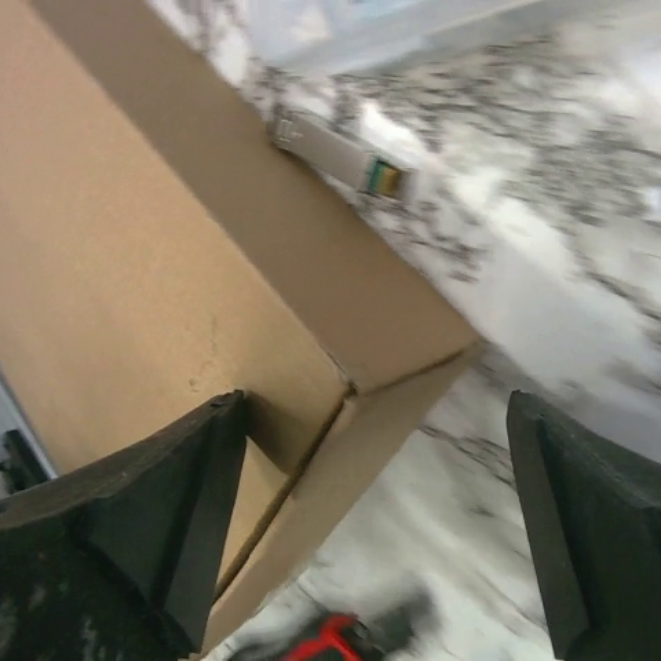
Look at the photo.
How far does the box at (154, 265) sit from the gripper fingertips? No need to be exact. 8 cm in a straight line.
